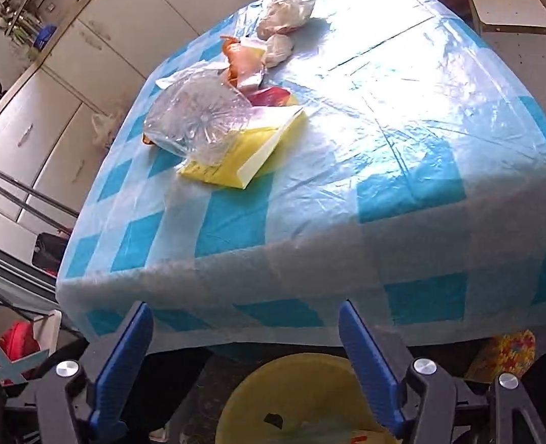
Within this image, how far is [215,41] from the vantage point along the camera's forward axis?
17.69 inches

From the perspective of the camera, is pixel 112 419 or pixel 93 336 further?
pixel 93 336

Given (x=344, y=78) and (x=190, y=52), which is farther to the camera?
(x=190, y=52)

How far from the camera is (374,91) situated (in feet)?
0.644

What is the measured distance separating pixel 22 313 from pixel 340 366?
2.283 feet

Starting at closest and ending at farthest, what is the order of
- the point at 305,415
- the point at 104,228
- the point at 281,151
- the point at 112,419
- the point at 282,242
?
1. the point at 112,419
2. the point at 282,242
3. the point at 281,151
4. the point at 104,228
5. the point at 305,415

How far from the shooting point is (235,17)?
470mm

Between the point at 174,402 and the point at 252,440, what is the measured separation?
0.513 ft

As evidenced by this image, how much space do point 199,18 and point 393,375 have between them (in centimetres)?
137.0

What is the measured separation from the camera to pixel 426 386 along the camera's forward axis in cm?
6.6

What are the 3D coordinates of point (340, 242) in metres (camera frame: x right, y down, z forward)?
(0.036, 0.011, 0.161)

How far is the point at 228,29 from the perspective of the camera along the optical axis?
1.488ft

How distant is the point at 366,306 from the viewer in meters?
0.207

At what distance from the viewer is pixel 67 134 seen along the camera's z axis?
49.69 inches

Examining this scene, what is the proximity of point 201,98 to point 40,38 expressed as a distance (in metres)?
1.655

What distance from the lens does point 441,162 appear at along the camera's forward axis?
14.2cm

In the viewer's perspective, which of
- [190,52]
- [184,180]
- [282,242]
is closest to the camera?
[282,242]

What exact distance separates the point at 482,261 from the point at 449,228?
0.039 m

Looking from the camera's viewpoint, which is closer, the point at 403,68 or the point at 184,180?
the point at 403,68

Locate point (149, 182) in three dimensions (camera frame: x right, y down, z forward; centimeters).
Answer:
(-13.0, -4.2, 30.9)

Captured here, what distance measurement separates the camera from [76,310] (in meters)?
0.317

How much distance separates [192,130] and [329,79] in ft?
0.385

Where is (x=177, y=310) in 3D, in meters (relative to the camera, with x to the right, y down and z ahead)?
(-0.084, 0.079, 0.260)
